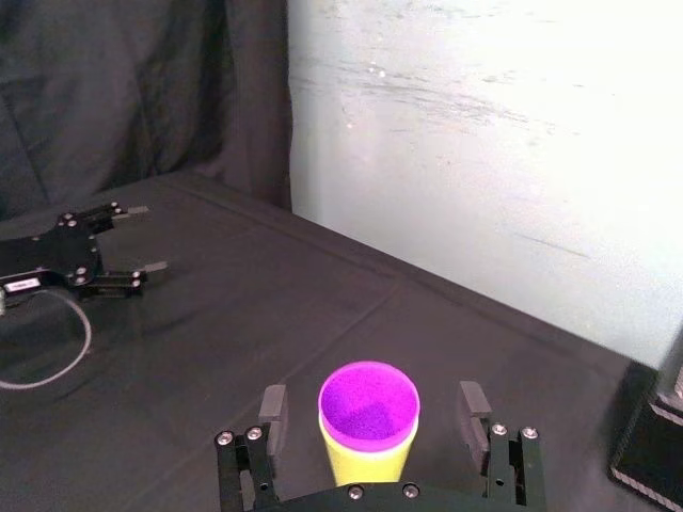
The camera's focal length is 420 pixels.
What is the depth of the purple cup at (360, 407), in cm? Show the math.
Real size ≈ 6.2 cm
Edges: (321, 414), (418, 398)
Size in the image = √((418 - 321)² + (414 - 398)²) = 98 px
Distance = focal length × real size / size in the image = 420 × 6.2 / 98 = 26.6 cm
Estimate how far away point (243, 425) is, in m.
0.36
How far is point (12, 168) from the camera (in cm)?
69.3
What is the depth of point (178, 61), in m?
0.76
